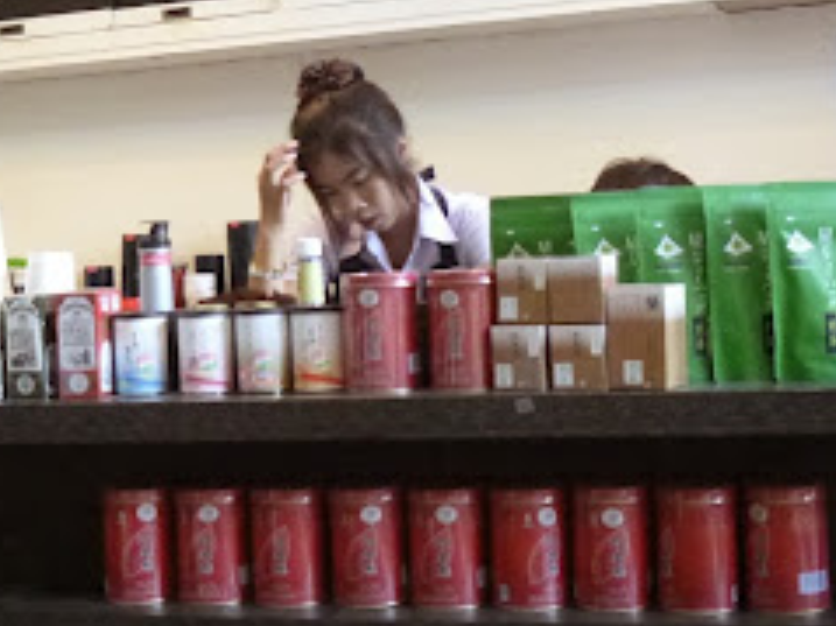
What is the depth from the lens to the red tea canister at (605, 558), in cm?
159.1
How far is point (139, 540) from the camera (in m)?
1.75
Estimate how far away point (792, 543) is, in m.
1.55
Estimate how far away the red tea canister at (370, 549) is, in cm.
166.6
